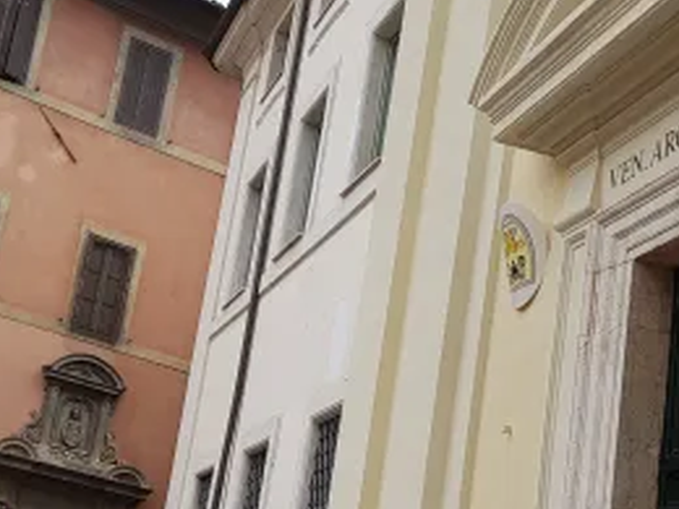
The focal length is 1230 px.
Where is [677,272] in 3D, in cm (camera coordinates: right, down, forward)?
(177, 11, 680)

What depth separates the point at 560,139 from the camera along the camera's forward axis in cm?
736

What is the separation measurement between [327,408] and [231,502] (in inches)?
111

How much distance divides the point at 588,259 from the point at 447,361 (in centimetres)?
127

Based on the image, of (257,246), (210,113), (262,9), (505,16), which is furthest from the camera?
(210,113)

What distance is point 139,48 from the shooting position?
21.8 meters

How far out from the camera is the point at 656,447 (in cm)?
651

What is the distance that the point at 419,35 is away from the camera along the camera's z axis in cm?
961

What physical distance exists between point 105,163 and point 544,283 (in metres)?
14.5

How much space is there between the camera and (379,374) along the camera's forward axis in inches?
338

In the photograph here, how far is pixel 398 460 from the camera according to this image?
8.09 meters

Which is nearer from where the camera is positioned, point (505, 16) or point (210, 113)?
point (505, 16)

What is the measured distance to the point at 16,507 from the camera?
18327 mm

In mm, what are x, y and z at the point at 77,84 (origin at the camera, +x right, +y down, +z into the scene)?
(-4467, -2888, 20928)

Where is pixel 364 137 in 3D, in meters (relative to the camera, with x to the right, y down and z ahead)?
(0.22, -1.14, 12.39)

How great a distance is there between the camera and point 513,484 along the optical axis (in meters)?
7.01

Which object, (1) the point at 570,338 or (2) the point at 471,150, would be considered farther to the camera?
(2) the point at 471,150

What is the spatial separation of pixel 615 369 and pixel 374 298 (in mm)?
2749

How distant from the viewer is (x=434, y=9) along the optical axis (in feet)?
31.4

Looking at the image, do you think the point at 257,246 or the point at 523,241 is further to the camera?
the point at 257,246

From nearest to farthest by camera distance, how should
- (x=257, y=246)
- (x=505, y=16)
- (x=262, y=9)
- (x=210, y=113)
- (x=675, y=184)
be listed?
1. (x=675, y=184)
2. (x=505, y=16)
3. (x=257, y=246)
4. (x=262, y=9)
5. (x=210, y=113)

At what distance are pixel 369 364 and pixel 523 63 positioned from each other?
255 cm

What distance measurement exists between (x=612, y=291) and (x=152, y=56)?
16.3m
